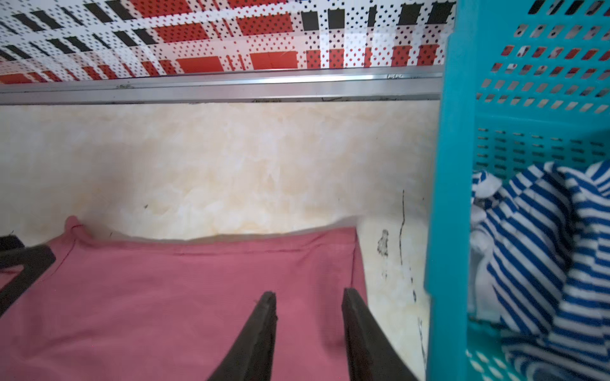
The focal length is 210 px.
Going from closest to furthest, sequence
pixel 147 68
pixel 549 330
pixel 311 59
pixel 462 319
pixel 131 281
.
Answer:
pixel 462 319 < pixel 549 330 < pixel 131 281 < pixel 311 59 < pixel 147 68

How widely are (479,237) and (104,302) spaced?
35.2 centimetres

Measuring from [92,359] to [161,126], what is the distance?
0.246m

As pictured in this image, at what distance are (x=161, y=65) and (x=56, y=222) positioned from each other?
0.759ft

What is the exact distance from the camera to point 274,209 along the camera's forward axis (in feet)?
0.748

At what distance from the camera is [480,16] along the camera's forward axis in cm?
14.7

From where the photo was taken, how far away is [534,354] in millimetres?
133

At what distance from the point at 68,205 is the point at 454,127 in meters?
0.410

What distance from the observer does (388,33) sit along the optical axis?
24.5cm

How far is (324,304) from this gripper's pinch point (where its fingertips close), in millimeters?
109

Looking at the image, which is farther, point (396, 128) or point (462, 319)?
point (396, 128)

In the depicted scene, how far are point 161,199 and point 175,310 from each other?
0.116 meters

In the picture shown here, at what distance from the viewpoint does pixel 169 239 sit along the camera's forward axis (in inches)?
9.19

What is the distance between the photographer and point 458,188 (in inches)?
4.12

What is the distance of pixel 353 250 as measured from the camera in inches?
7.97

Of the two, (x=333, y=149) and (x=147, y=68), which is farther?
(x=147, y=68)

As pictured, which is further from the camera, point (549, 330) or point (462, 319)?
point (549, 330)

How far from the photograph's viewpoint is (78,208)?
26.4cm

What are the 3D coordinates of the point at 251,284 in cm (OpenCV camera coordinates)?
(-5.2, 8.7, 20.6)

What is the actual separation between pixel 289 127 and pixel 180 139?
0.145 metres

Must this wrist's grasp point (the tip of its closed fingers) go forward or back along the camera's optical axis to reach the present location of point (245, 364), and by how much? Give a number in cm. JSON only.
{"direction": "back", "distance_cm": 3.3}

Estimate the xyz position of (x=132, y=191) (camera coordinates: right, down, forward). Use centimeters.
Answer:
(-21.2, 0.4, 26.1)

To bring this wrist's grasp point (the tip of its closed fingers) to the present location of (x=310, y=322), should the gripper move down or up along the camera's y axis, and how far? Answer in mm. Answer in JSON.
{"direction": "down", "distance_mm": 61}

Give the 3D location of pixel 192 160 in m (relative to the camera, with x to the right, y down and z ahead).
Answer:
(-0.140, -0.032, 0.264)

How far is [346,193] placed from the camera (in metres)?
0.222

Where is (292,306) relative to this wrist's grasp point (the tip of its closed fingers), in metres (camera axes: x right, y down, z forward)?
(-0.013, 0.050, 0.100)

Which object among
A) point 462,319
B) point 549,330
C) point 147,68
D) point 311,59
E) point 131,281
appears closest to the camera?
point 462,319
